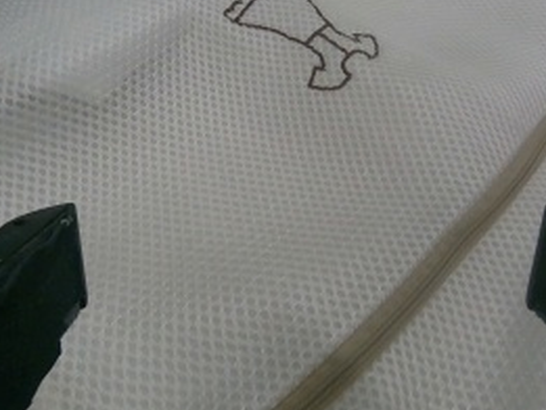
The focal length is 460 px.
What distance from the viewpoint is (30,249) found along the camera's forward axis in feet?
0.239

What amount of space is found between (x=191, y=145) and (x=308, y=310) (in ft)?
0.285

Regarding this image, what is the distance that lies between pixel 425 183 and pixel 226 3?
0.434ft

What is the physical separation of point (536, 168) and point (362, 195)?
83 millimetres

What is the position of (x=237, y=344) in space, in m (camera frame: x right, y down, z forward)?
(-0.012, 0.047, 0.154)

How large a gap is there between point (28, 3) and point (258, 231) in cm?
15.5

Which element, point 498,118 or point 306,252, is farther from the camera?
point 498,118

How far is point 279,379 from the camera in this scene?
0.148 metres

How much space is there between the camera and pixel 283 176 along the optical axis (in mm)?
192

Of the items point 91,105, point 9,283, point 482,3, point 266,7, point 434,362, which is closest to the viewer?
point 9,283

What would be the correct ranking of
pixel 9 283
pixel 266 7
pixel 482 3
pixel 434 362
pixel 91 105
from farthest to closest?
1. pixel 482 3
2. pixel 266 7
3. pixel 91 105
4. pixel 434 362
5. pixel 9 283

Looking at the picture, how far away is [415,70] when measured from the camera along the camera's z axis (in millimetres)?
223

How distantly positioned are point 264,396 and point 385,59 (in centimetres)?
16.6

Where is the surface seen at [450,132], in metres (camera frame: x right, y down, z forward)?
(0.080, -0.033, 0.204)

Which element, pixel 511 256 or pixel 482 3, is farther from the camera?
pixel 482 3

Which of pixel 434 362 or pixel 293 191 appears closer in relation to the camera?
pixel 434 362

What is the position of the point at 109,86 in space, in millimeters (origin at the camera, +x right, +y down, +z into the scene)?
(-70, -51, 191)

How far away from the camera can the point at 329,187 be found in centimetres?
19.0

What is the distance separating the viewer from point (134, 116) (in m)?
0.195

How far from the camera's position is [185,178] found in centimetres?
18.9

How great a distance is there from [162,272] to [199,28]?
12.0cm

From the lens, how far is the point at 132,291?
163 mm

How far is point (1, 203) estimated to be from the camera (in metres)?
0.173
